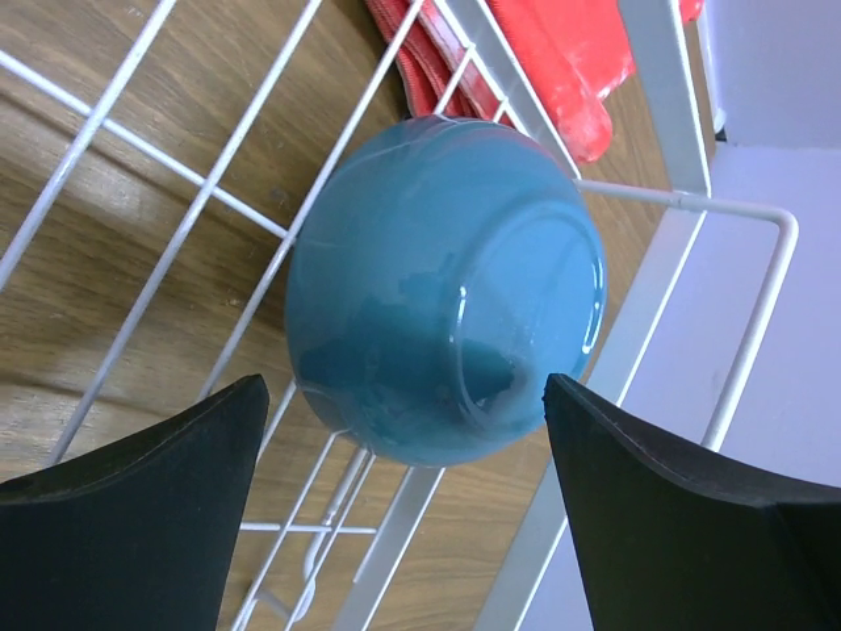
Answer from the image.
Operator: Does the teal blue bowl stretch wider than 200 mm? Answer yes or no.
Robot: no
